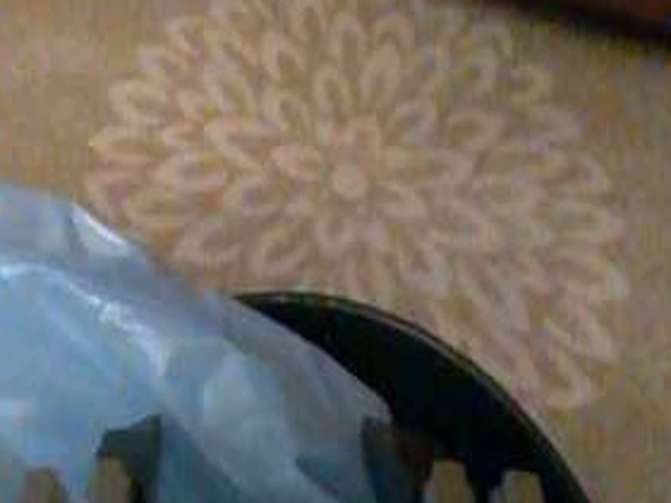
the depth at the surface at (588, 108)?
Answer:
71.6 cm
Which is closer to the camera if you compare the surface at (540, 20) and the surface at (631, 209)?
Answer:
the surface at (631, 209)
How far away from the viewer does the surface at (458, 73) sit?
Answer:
73.6 cm
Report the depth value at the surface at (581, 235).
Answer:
64.9 cm
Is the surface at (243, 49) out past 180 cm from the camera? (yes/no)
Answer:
no
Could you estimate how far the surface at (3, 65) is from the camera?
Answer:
68.9 cm
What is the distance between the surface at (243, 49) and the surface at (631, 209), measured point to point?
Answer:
34.9 cm
